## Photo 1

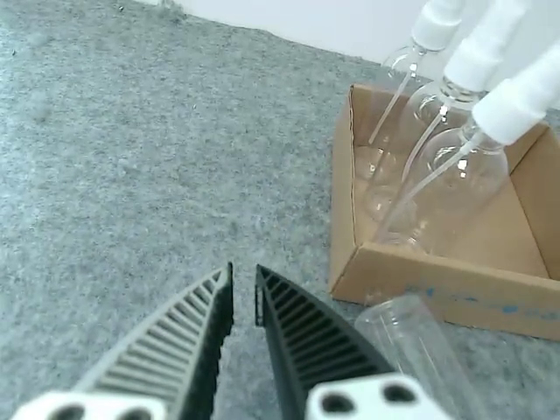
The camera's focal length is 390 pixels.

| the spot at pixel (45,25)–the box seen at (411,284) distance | 45.1 centimeters. |
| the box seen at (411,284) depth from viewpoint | 24.7 centimeters. |
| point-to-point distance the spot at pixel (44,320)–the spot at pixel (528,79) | 28.0 centimeters. |
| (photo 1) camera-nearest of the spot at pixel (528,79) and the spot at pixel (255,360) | The spot at pixel (528,79). |
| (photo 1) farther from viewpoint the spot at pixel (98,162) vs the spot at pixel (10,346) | The spot at pixel (98,162). |
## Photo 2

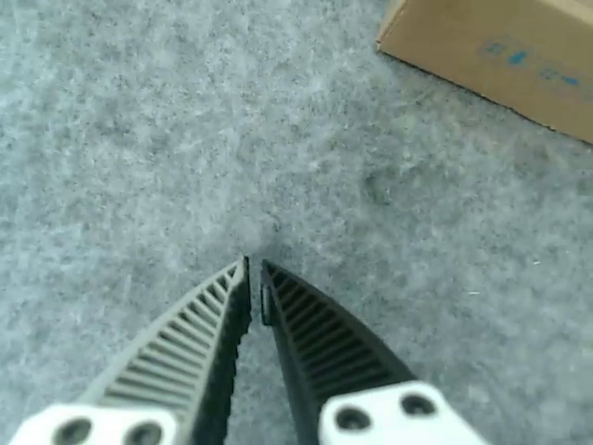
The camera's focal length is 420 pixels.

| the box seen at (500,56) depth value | 17.9 centimeters. |
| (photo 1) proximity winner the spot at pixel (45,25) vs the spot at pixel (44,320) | The spot at pixel (44,320). |
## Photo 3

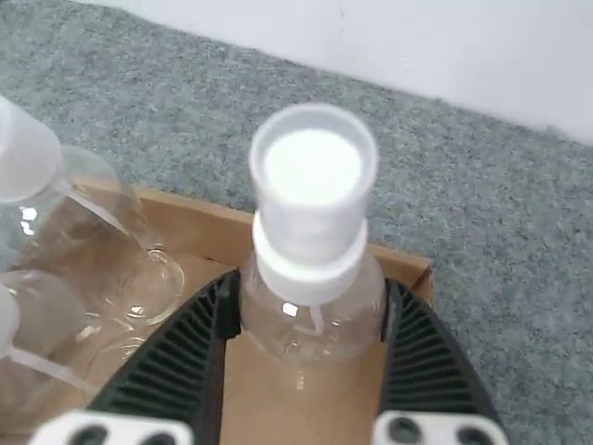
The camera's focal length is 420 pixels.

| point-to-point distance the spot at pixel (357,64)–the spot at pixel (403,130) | 6.6 centimeters. |
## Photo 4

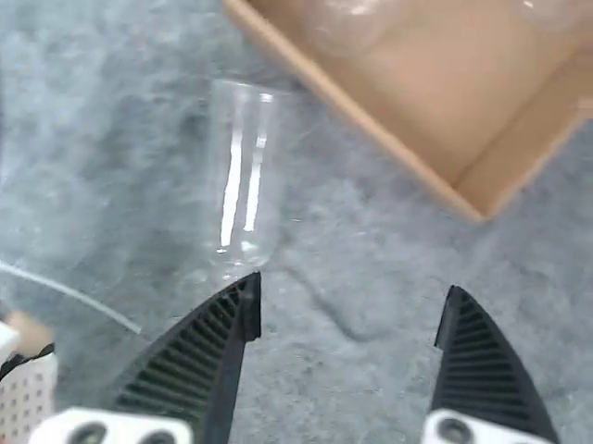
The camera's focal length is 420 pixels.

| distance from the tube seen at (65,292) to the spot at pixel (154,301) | 5.4 centimeters. |
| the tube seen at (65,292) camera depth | 25.6 centimeters. |
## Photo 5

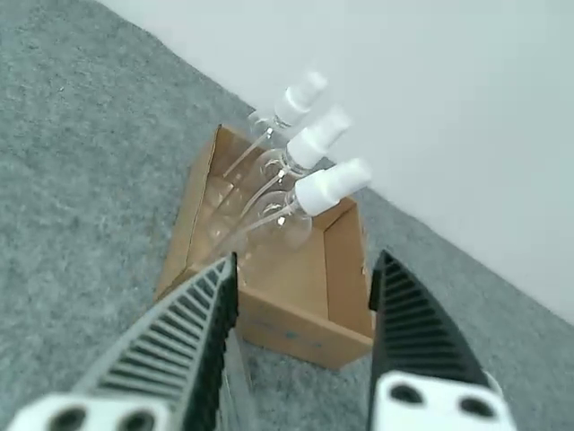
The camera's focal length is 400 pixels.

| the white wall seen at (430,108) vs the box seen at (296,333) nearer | The box. |
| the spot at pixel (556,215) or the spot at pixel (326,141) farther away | The spot at pixel (556,215). |
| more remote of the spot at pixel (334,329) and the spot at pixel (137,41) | The spot at pixel (137,41). |
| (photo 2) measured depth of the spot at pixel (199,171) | 18.3 centimeters. |
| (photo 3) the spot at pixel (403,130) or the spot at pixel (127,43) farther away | The spot at pixel (127,43). |
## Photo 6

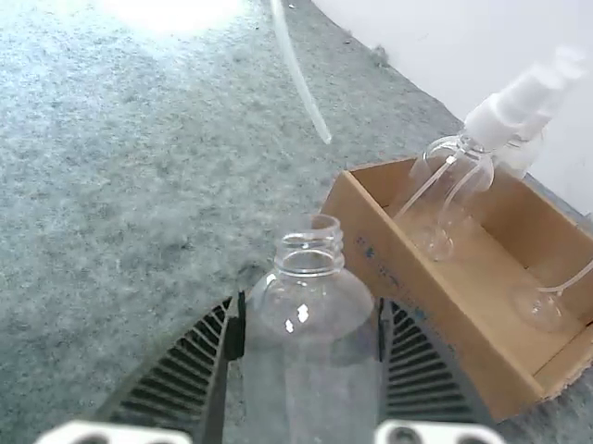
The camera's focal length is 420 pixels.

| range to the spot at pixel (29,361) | 17.7 centimeters. |
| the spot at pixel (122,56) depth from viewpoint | 33.7 centimeters. |
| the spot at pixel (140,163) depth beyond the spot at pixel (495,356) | 7.7 centimeters. |
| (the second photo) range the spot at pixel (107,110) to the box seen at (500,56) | 17.1 centimeters. |
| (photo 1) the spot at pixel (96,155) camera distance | 31.8 centimeters. |
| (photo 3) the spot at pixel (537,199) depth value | 26.3 centimeters. |
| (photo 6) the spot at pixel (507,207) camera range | 32.7 centimeters. |
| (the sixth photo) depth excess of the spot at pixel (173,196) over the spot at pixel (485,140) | 4.3 centimeters. |
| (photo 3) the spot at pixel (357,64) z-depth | 31.5 centimeters. |
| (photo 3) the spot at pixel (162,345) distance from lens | 9.7 centimeters. |
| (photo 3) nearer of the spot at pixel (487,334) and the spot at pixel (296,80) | The spot at pixel (487,334). |
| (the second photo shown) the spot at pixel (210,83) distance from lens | 19.1 centimeters. |
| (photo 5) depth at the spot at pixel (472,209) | 64.0 centimeters. |
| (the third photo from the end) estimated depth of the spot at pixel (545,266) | 24.9 centimeters. |
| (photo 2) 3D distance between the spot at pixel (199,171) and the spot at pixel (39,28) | 9.6 centimeters. |
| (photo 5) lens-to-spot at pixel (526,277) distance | 71.3 centimeters. |
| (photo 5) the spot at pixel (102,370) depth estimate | 8.3 centimeters. |
